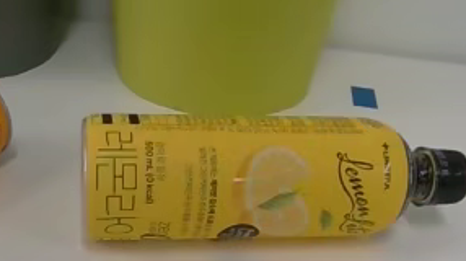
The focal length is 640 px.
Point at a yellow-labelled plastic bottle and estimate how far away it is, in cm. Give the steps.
Position in the image: (131, 178)
Opposite edges: (276, 118), (276, 237)
Apparent span = 237 - 118 = 119 px
Actual span ≈ 6.0 cm
Distance = focal length × actual span / apparent span = 640 × 6.0 / 119 = 32.3 cm
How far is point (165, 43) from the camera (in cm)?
44.0
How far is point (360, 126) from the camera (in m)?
0.324
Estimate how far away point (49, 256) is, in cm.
32.6
